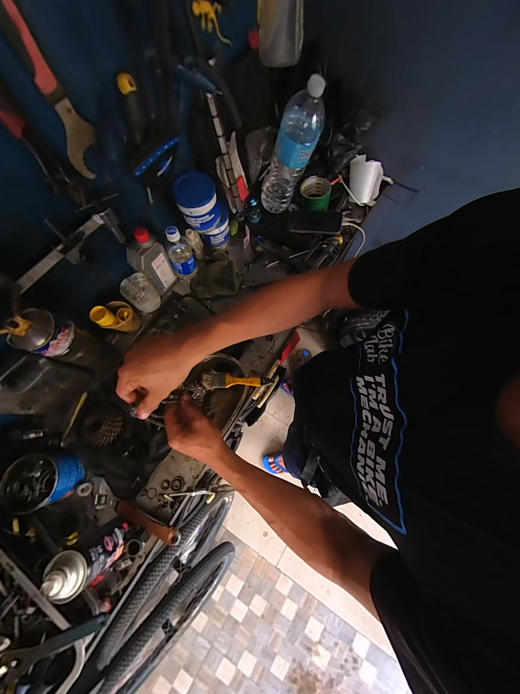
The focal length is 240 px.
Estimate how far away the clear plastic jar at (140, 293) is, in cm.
62.2
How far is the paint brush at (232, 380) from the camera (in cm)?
56.5
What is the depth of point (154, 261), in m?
0.58
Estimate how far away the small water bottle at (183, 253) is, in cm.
63.2
